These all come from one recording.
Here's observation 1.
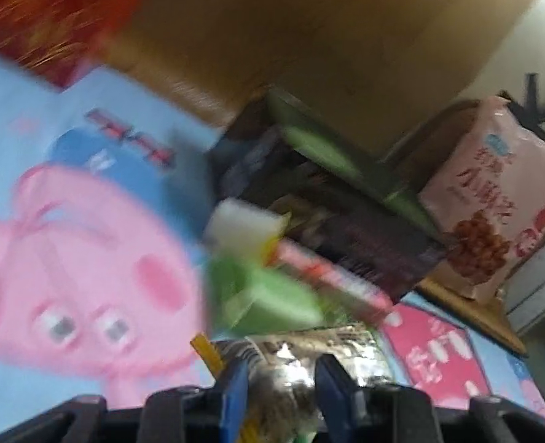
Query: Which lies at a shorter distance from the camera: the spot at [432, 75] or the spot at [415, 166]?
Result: That's the spot at [432, 75].
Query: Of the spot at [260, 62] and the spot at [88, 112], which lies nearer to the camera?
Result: The spot at [88, 112] is the nearer one.
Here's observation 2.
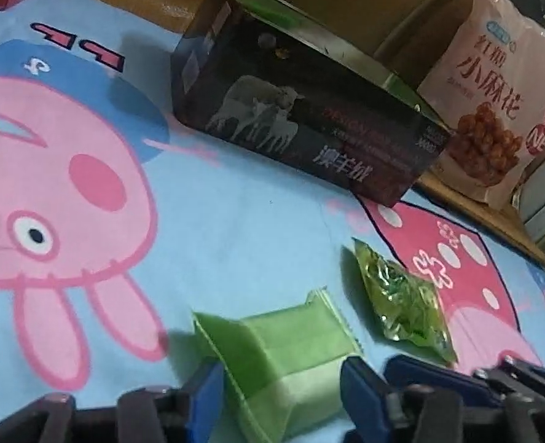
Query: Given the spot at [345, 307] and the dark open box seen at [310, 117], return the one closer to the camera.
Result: The spot at [345, 307] is the nearer one.
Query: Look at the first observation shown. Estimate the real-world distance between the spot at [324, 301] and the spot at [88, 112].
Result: About 22.8 cm, straight-line.
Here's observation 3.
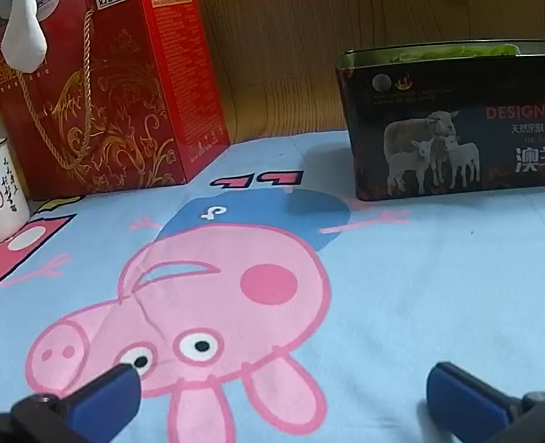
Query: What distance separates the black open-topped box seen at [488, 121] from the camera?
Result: Around 24.3 cm.
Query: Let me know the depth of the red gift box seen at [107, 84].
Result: The depth is 36.3 cm.
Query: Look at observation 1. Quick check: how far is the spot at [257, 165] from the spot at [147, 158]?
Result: It's about 8.4 cm.
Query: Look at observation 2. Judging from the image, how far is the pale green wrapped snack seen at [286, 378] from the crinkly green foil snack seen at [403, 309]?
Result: 12.5 cm
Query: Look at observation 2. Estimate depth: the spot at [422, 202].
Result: Its depth is about 43.7 cm.
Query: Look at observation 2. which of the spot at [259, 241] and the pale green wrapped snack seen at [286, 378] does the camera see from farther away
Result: The spot at [259, 241], by depth.
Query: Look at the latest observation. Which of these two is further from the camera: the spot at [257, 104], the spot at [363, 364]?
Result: The spot at [257, 104] lies farther out.
